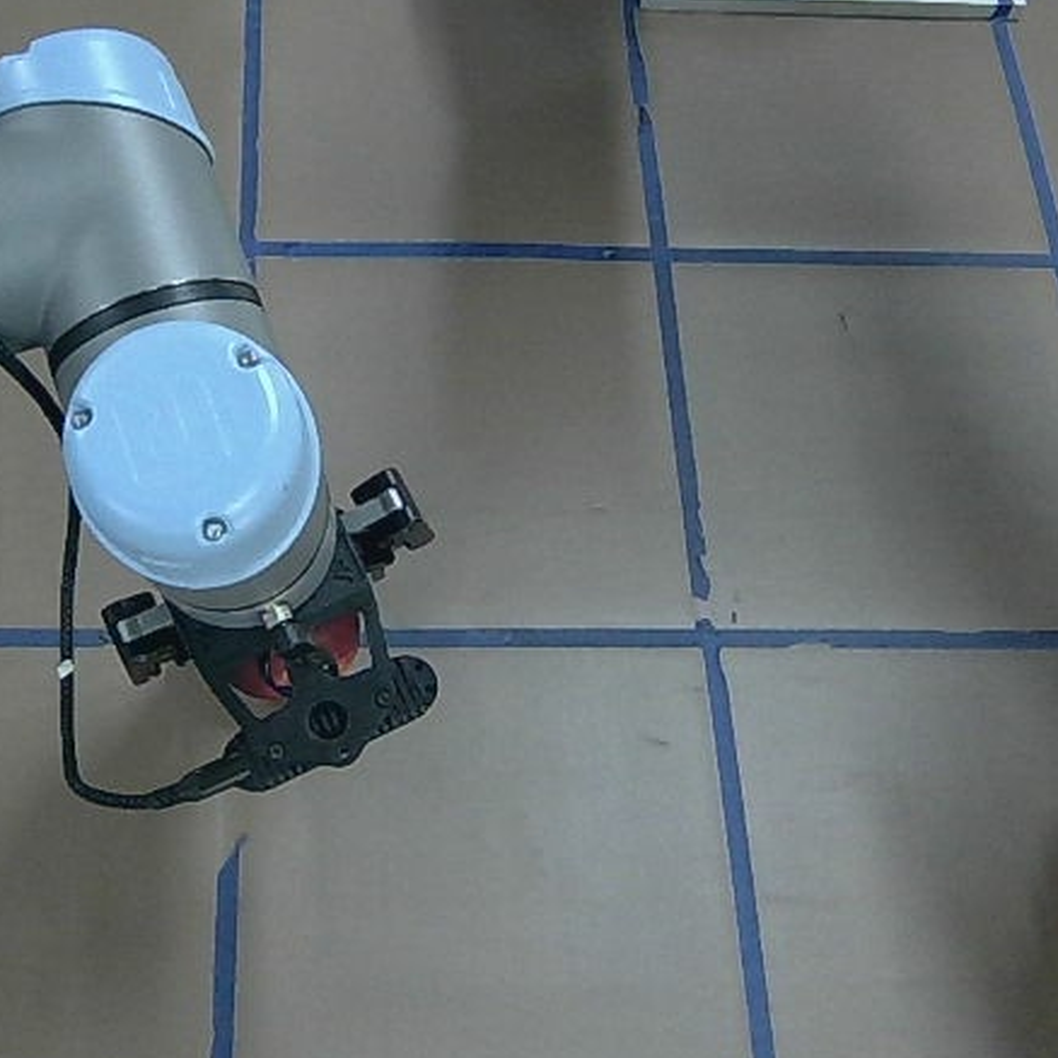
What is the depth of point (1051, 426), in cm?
93.9
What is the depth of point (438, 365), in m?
0.938
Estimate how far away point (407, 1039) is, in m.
0.764
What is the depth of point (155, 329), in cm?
51.8
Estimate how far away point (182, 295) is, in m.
0.543
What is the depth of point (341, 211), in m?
0.987
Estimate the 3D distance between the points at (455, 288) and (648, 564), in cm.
19.4
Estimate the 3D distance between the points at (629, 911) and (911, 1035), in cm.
13.8
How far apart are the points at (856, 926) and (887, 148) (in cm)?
47.3
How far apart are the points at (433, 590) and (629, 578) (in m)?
0.103
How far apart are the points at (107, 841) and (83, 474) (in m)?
0.354
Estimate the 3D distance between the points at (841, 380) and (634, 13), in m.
0.286
